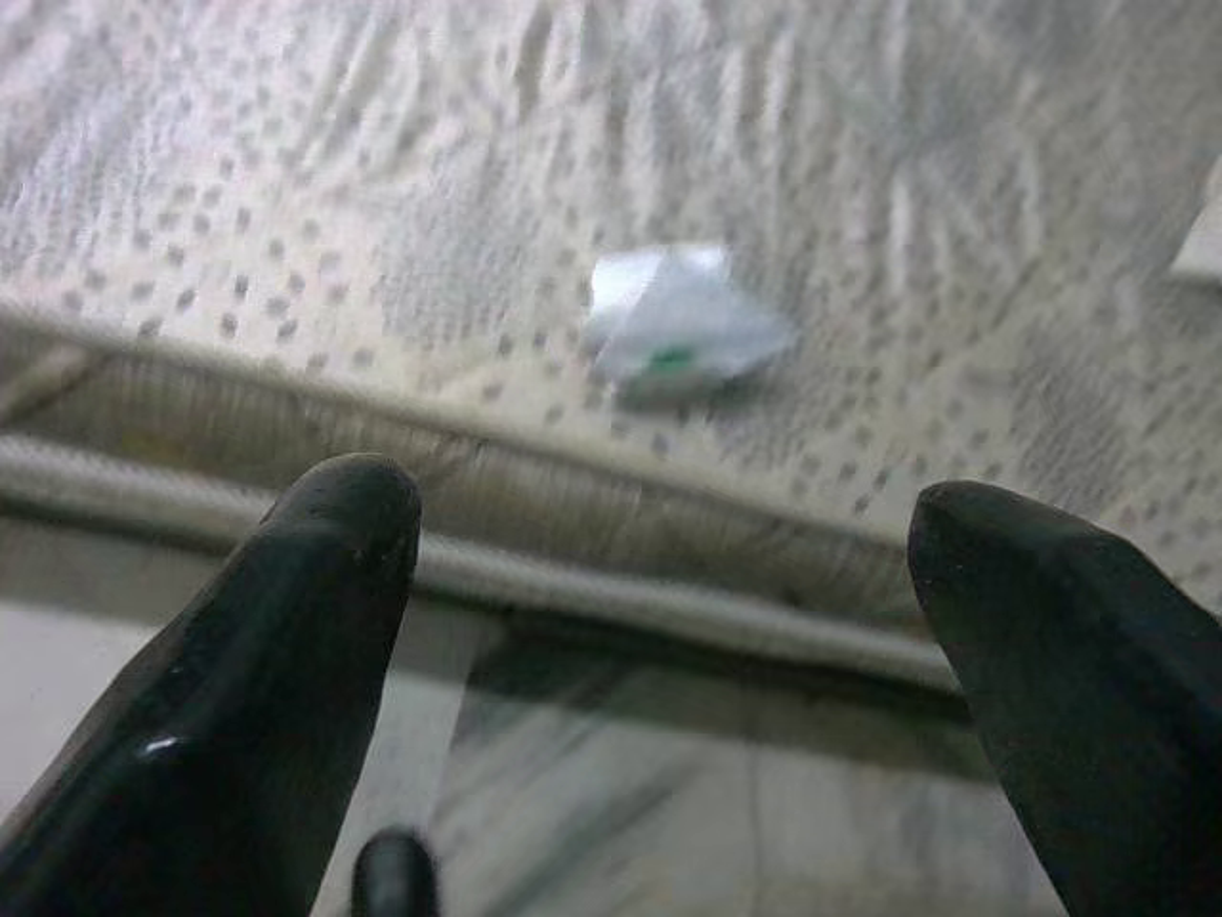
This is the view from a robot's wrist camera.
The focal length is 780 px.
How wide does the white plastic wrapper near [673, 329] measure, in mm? 78 mm.
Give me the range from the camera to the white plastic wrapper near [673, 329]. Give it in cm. 33.2 cm.
